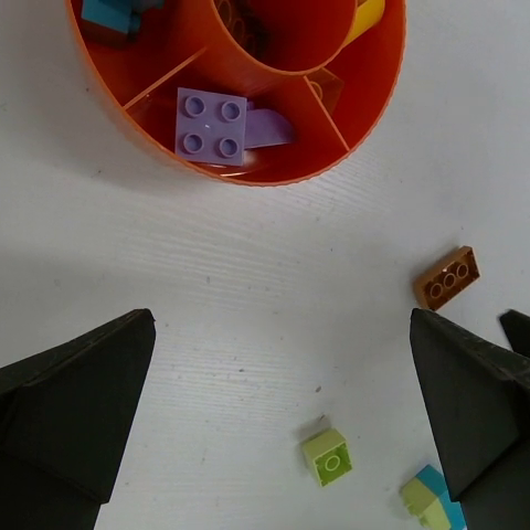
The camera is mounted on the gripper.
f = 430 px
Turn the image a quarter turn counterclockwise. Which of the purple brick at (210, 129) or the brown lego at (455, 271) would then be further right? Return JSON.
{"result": "the brown lego"}
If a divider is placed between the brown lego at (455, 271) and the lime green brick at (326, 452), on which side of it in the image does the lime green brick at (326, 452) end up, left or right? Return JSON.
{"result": "left"}
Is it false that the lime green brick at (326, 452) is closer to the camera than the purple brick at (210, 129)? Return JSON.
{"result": "yes"}
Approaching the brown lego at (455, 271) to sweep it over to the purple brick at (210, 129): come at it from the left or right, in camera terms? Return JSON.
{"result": "right"}
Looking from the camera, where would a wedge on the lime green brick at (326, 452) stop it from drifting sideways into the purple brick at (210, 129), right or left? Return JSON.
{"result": "left"}
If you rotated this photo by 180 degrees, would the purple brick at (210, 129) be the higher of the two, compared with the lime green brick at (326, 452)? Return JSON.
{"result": "no"}
